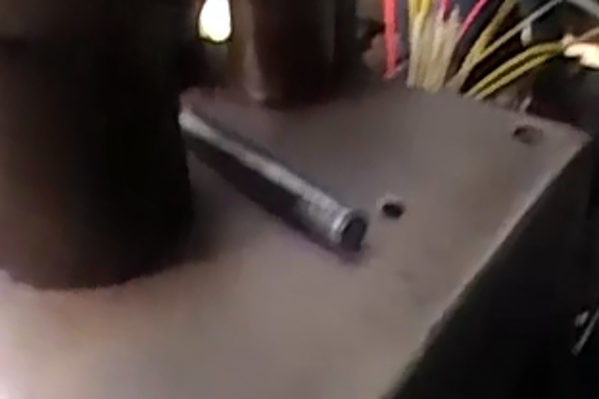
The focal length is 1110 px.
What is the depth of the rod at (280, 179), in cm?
58.5
